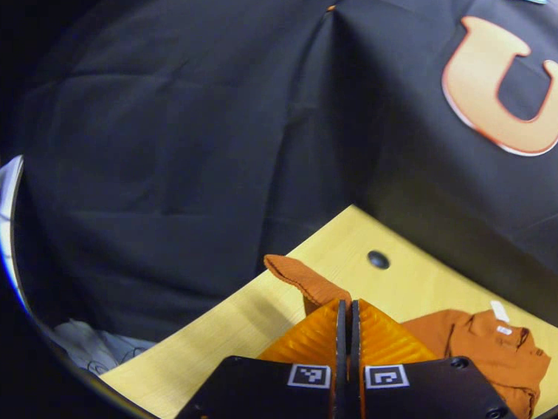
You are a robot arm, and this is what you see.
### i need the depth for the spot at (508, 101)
8.7 inches.

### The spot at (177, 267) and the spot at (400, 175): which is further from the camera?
The spot at (177, 267).

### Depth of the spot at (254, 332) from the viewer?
10.3 inches.

